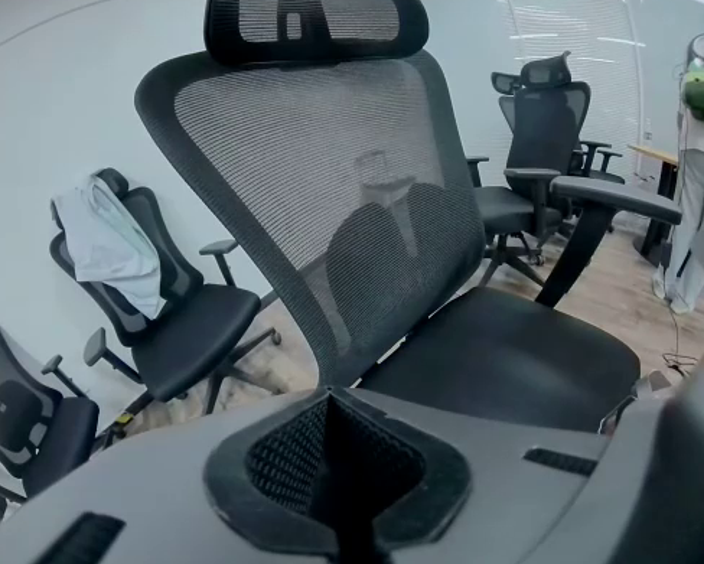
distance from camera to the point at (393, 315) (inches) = 13.6
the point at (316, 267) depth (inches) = 10.3
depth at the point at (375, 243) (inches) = 12.1
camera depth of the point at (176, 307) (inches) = 31.5
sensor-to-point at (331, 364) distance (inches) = 10.8
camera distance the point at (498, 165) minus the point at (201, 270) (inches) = 24.0
